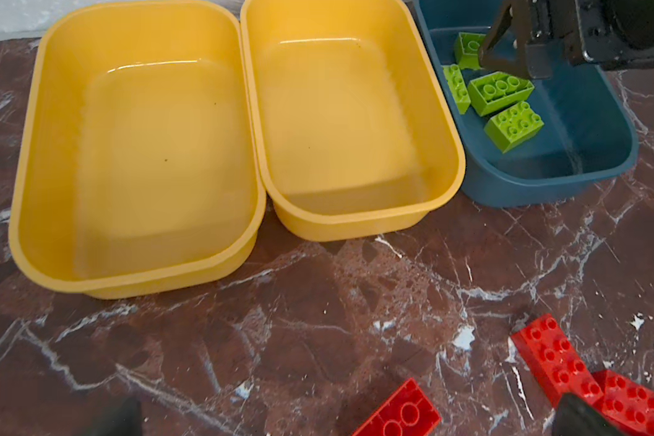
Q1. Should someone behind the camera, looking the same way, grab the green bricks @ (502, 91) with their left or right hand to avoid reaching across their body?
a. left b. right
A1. b

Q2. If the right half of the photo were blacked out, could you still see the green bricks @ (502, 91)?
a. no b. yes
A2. a

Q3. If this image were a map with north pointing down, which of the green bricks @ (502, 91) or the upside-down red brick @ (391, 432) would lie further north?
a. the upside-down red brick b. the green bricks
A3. a

